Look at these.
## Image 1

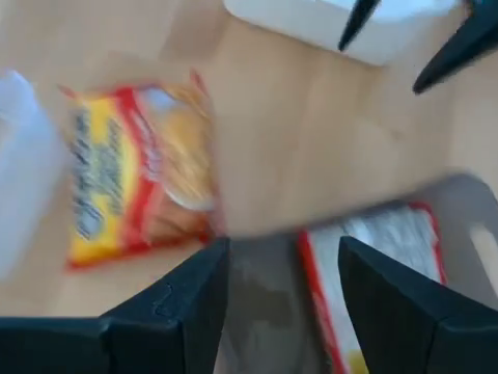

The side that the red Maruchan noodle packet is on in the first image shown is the left.
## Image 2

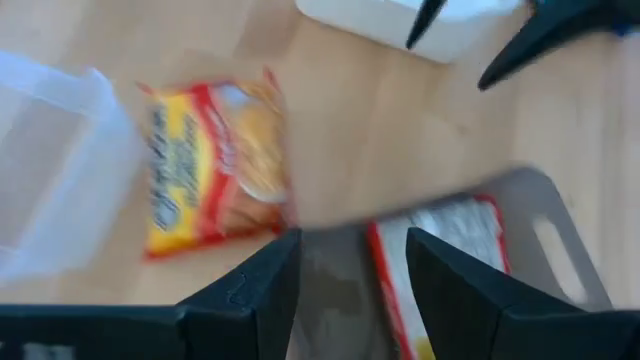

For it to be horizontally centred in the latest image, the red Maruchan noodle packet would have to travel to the right.
